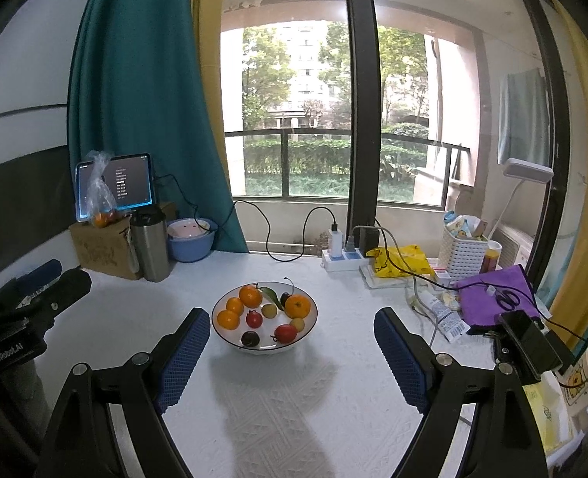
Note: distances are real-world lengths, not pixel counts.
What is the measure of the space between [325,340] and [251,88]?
82.59 inches

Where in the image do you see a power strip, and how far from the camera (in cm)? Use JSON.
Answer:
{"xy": [343, 259], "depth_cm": 55.0}

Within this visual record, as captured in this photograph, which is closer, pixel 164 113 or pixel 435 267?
pixel 435 267

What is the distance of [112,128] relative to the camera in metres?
0.506

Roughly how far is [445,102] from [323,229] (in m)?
1.885

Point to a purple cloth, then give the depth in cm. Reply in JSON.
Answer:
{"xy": [491, 301], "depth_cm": 33.2}

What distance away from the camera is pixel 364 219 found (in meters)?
0.618

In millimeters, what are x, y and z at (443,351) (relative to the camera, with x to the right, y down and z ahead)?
(237, 176, 293)

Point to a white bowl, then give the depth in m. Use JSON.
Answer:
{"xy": [311, 324], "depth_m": 0.355}

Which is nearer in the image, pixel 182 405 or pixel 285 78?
pixel 182 405

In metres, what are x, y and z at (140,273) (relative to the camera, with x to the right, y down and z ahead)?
(-0.364, 0.080, 0.481)

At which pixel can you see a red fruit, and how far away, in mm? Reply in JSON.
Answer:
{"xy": [112, 216], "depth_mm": 466}

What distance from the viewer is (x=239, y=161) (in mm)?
2048

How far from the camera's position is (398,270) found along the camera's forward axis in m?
0.448

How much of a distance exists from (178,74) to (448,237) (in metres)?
0.755

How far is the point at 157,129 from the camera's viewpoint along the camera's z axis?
554mm

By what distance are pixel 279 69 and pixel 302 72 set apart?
0.674 feet

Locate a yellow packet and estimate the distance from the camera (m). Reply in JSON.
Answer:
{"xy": [409, 258], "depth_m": 0.463}

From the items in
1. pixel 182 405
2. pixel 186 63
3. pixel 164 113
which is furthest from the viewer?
pixel 164 113

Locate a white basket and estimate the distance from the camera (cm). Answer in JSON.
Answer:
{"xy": [462, 254], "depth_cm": 42.4}

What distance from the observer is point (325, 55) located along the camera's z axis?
1.603 metres

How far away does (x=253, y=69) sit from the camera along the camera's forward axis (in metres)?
1.702

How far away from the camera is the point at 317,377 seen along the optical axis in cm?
28.6
